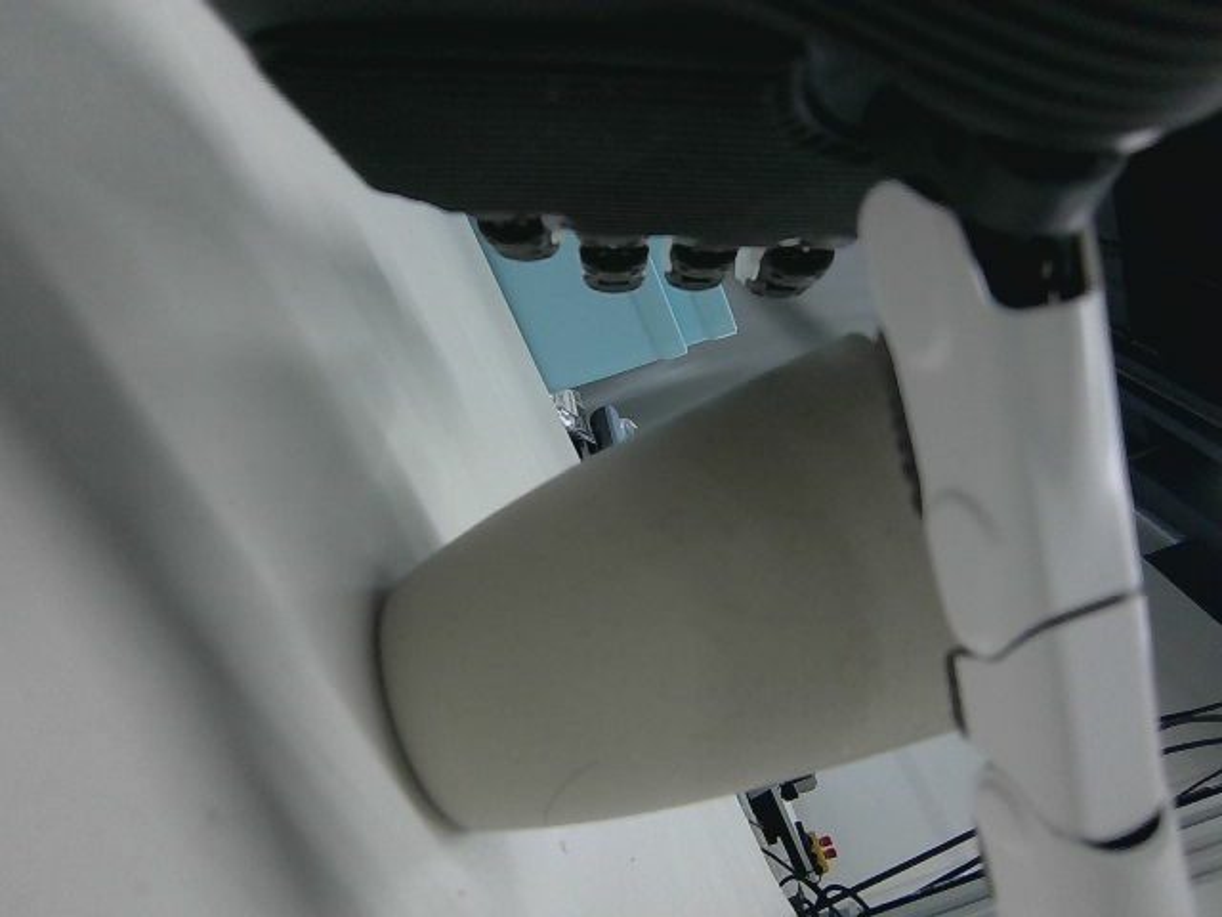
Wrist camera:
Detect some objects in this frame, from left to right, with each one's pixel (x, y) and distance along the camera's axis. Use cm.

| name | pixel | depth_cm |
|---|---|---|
| light blue box | [575, 335] | 52.9 |
| white cup | [737, 593] | 14.2 |

